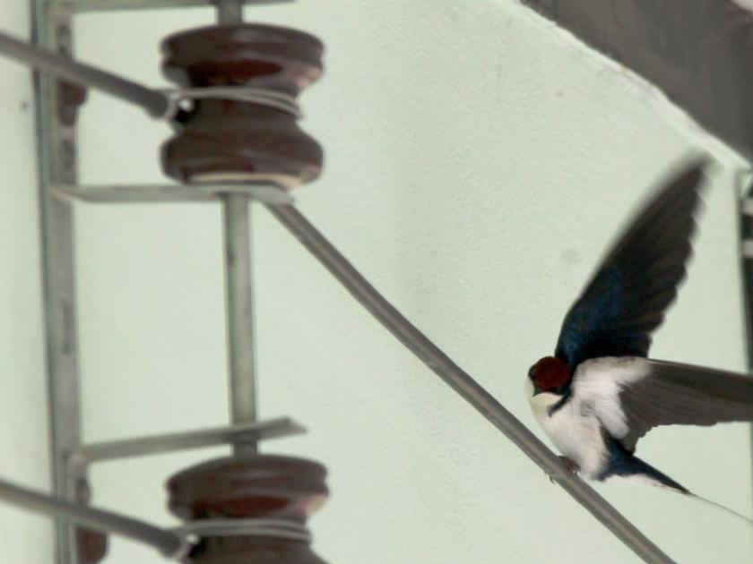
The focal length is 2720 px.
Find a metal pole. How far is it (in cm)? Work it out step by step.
Position in the image: (240, 318)
Edge pixels: (236, 193), (244, 453)
Size in the image = √((244 − 236)² + (453 − 193)²) = 260 px
Physical size ≈ 11.8 cm
Depth = focal length × physical size / size in the image = 2720 × 11.8 / 260 = 123.4 cm
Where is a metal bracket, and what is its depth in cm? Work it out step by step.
Position in the image: (168, 192)
Edge pixels: (53, 194), (289, 194)
Size in the image = 289 − 53 = 236 px
Physical size ≈ 10.8 cm
Depth = focal length × physical size / size in the image = 2720 × 10.8 / 236 = 124.5 cm
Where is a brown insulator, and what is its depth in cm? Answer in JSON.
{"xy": [252, 555], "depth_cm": 119.2}
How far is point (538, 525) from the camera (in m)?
1.639
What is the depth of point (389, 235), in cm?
157.4
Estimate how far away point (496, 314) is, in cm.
165.0
